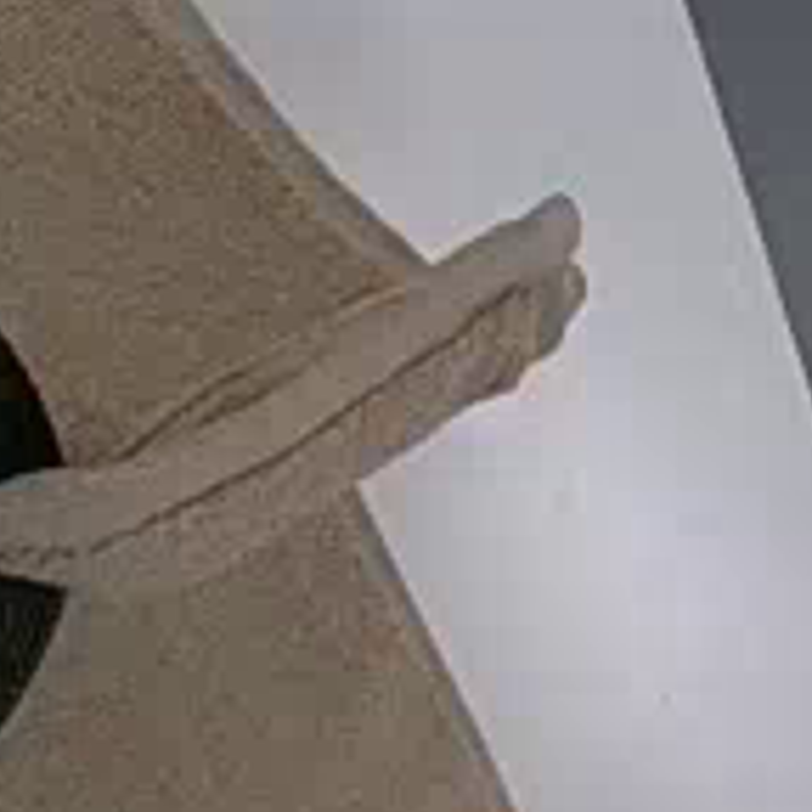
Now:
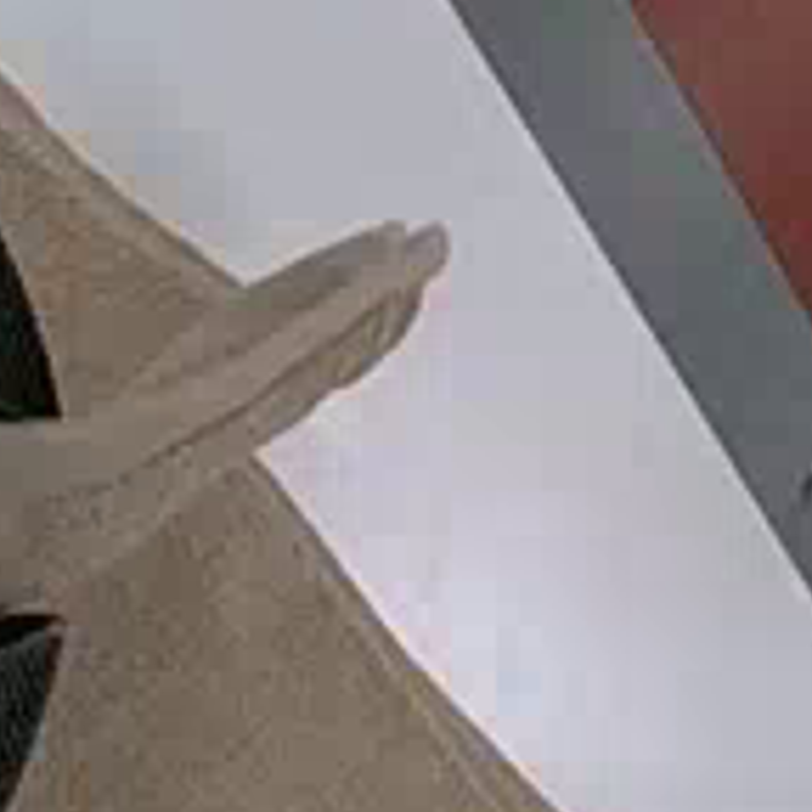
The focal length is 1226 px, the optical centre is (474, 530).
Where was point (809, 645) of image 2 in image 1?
out of view
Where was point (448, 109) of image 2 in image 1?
[735, 368]
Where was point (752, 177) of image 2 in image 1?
out of view
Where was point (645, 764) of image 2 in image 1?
out of view
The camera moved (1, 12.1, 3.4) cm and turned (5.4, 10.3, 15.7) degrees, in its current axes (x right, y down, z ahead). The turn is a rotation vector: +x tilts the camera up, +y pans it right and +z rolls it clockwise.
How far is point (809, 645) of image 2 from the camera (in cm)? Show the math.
In image 1: out of view, so can't triangulate
Depth ≈ 53.2 cm
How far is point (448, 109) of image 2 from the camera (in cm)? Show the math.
In image 1: (735, 368)
Lens distortion: small
Without the rotation = (735, 368) rotated by (-5.4, -10.3, -15.7) degrees = (476, 452)
Shift in y = 452 - 109 = 343 px
Pixels from centre = 452 - 530 = -78 px
Depth = (focal length · move down - pixels from centre · move ahead) / shift = (1226 · 12.1 - (-78) · 3.4) / 343 = (14834.6 - (-265.2)) / 343 = 15099.8 / 343 = 44.0 cm
